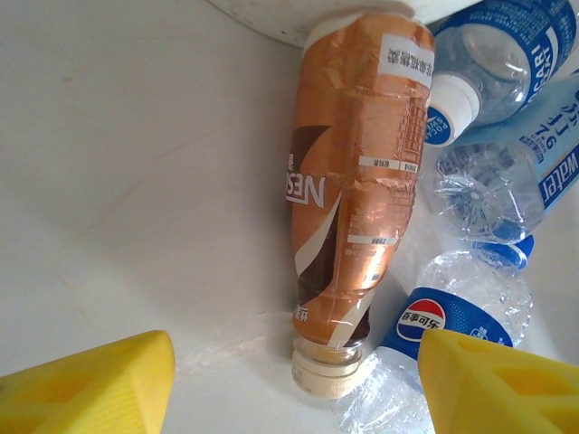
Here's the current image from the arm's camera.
the spot at (545, 185) vs the brown bottle @ (357, 181) farther:
The spot at (545, 185).
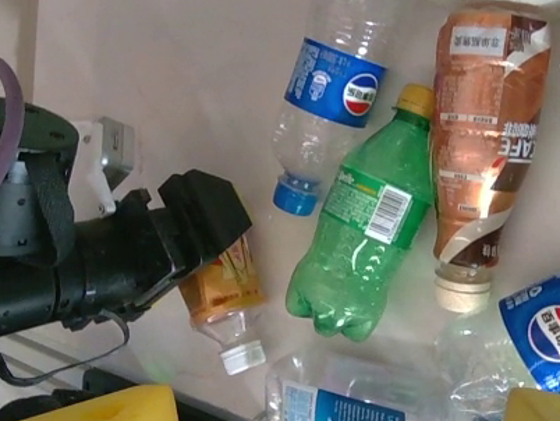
the orange bottle @ (222, 289) vs the spot at (343, 227) farther:
The orange bottle @ (222, 289).
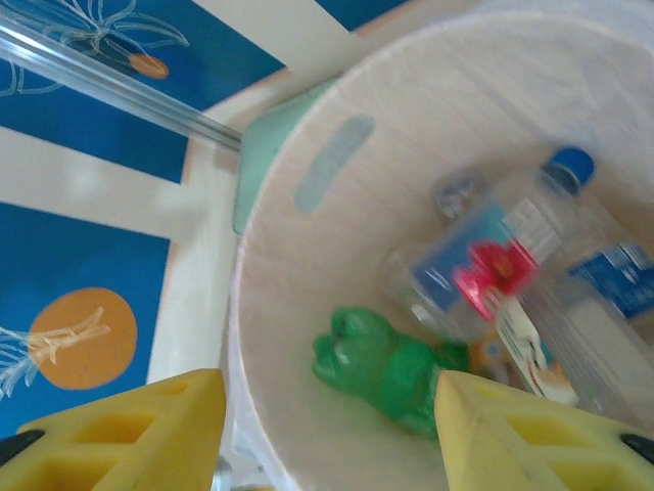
the spot at (642, 148) vs the green bottle @ (383, 373) farther:
The green bottle @ (383, 373).
